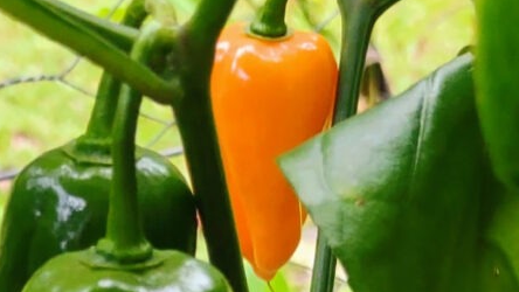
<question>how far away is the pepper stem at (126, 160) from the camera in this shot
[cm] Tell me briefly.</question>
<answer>About 36.6 cm from the camera.</answer>
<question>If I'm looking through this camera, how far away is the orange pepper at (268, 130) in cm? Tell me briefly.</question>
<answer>Depth: 45.8 cm.</answer>
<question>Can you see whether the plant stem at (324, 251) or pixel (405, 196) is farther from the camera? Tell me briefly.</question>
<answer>It's the plant stem at (324, 251).</answer>
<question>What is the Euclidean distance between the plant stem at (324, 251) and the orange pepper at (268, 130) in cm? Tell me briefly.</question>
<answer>It's about 3.3 cm.</answer>
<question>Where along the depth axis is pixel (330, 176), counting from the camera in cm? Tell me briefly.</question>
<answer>About 35.8 cm.</answer>
